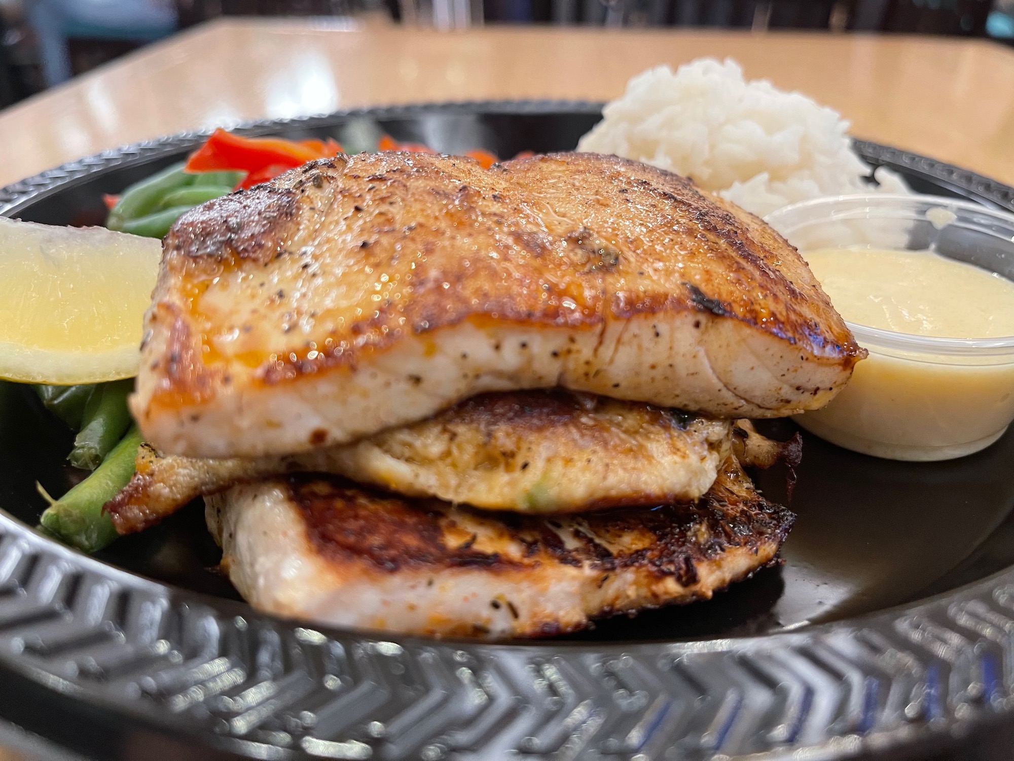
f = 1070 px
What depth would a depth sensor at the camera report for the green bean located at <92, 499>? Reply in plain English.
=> Estimated at 19.4 centimetres.
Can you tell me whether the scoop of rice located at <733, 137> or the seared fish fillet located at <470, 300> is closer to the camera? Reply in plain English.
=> The seared fish fillet, by the look of it.
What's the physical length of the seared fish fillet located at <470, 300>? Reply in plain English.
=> Probably 11.2 centimetres.
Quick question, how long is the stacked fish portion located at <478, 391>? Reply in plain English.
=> close to 11.9 centimetres
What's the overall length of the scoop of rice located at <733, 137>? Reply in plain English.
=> Around 8.8 centimetres, longest side.
